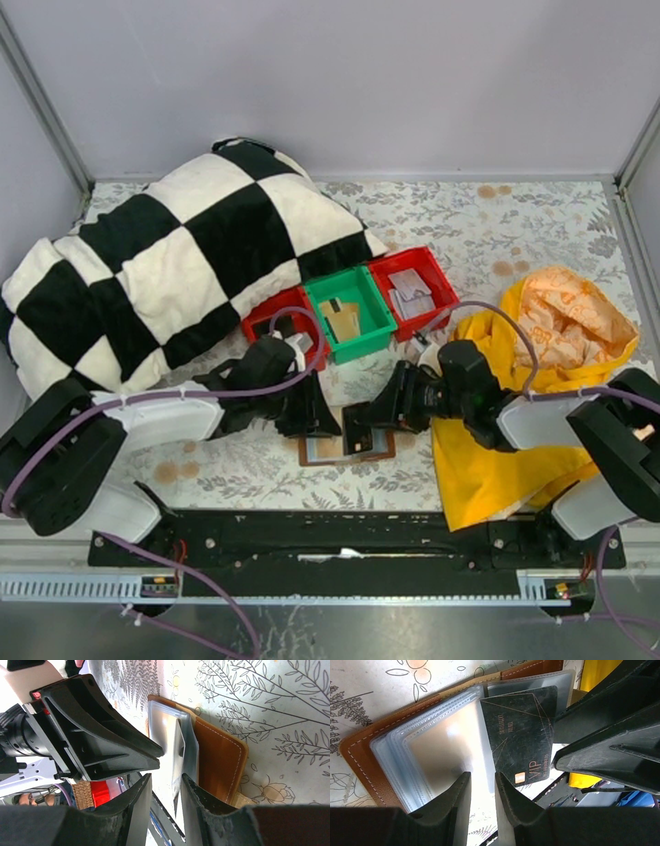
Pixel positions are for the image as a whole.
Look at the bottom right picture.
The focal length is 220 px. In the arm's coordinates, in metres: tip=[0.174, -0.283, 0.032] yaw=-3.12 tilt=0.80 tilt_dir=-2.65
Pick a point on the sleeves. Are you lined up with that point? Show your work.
Sleeves: at (482, 777)
Where the gripper would land if lowered straight down: (475, 767)
Error right in the image ≈ 0.009 m
Error up in the image ≈ -0.014 m
Image right, in the arm's axes = (cos(yaw), sin(yaw)) = (cos(-3.12), sin(-3.12)) = (-1.000, -0.022)
Image up, in the arm's axes = (-sin(yaw), cos(yaw)) = (0.022, -1.000)
Move = error right · image right + error up · image up = 0.009 · (-1.000, -0.022) + (-0.014) · (0.022, -1.000) = (-0.009, 0.014) m
New position = tip + move = (0.174, -0.283) + (-0.009, 0.014) = (0.165, -0.269) m
Length of the move = √((-0.009)² + 0.014²) = 0.017 m
Lined up (within 0.02 m)? 0.017 < 0.02, so yes
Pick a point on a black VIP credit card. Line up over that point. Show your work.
Black VIP credit card: at (519, 733)
Where the gripper would land if lowered straight down: (475, 767)
Error right in the image ≈ 0.029 m
Error up in the image ≈ 0.021 m
Image right, in the arm's axes = (cos(yaw), sin(yaw)) = (cos(-3.12), sin(-3.12)) = (-1.000, -0.022)
Image up, in the arm's axes = (-sin(yaw), cos(yaw)) = (0.022, -1.000)
Move = error right · image right + error up · image up = 0.029 · (-1.000, -0.022) + 0.021 · (0.022, -1.000) = (-0.029, -0.022) m
New position = tip + move = (0.174, -0.283) + (-0.029, -0.022) = (0.145, -0.305) m
Length of the move = √((-0.029)² + (-0.022)²) = 0.036 m
Already lined up (within 0.02 m)? 0.036 ≥ 0.02, so no
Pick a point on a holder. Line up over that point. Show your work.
Holder: at (360, 751)
Where the gripper would land if lowered straight down: (475, 767)
Error right in the image ≈ -0.064 m
Error up in the image ≈ 0.037 m
Image right, in the arm's axes = (cos(yaw), sin(yaw)) = (cos(-3.12), sin(-3.12)) = (-1.000, -0.022)
Image up, in the arm's axes = (-sin(yaw), cos(yaw)) = (0.022, -1.000)
Move = error right · image right + error up · image up = -0.064 · (-1.000, -0.022) + 0.037 · (0.022, -1.000) = (0.065, -0.036) m
New position = tip + move = (0.174, -0.283) + (0.065, -0.036) = (0.239, -0.319) m
Length of the move = √(0.065² + (-0.036)²) = 0.074 m
Already lined up (within 0.02 m)? 0.074 ≥ 0.02, so no
